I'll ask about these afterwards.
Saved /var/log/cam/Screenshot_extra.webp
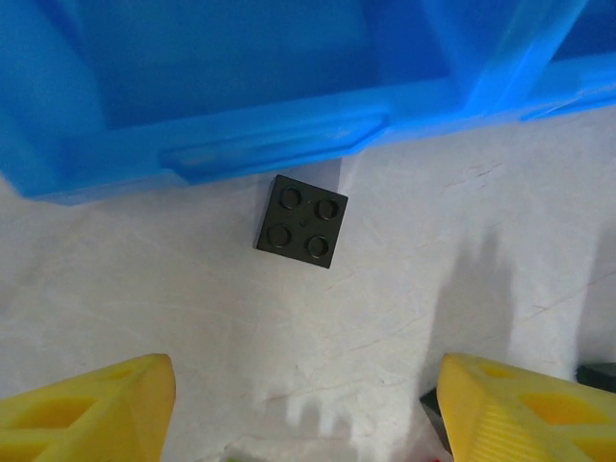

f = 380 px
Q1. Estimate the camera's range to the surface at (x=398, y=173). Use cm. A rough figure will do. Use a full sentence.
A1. The surface at (x=398, y=173) lies at roughly 19 cm from the camera.

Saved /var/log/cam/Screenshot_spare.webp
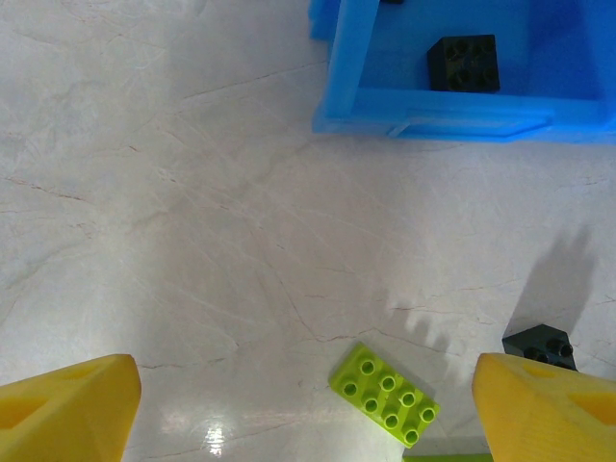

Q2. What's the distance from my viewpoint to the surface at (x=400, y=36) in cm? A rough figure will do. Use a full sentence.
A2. The surface at (x=400, y=36) is at a depth of 22 cm.

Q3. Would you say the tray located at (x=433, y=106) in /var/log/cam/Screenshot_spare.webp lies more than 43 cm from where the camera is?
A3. no

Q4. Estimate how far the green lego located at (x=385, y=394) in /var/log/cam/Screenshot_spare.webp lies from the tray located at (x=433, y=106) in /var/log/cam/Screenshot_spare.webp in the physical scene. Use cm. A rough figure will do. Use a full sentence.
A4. The vector from the tray located at (x=433, y=106) in /var/log/cam/Screenshot_spare.webp to the green lego located at (x=385, y=394) in /var/log/cam/Screenshot_spare.webp has a length of 16 cm.

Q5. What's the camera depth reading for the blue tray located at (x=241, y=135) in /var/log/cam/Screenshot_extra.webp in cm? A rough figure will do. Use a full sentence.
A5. The blue tray located at (x=241, y=135) in /var/log/cam/Screenshot_extra.webp appears at a camera distance of 12 cm.

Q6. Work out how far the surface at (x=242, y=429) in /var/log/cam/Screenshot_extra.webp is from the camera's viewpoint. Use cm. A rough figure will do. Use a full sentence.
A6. The camera is separated from the surface at (x=242, y=429) in /var/log/cam/Screenshot_extra.webp by 17 cm.

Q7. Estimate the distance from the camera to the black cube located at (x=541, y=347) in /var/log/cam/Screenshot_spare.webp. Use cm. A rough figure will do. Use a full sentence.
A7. Relative to the camera, the black cube located at (x=541, y=347) in /var/log/cam/Screenshot_spare.webp sits at a depth of 22 cm.

